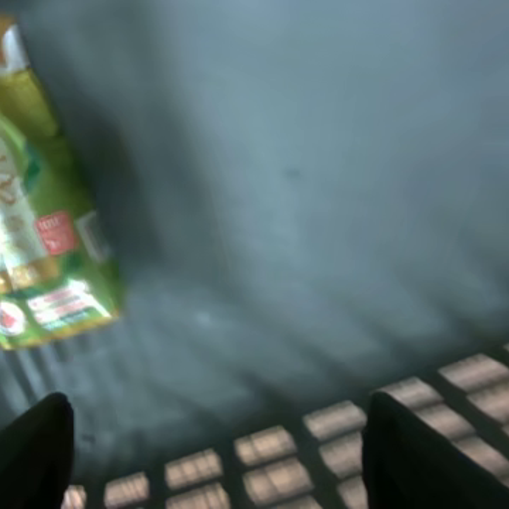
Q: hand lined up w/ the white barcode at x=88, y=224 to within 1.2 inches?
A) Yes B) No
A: B
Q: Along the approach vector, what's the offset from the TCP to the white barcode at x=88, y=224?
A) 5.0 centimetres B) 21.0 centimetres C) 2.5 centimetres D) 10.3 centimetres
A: D
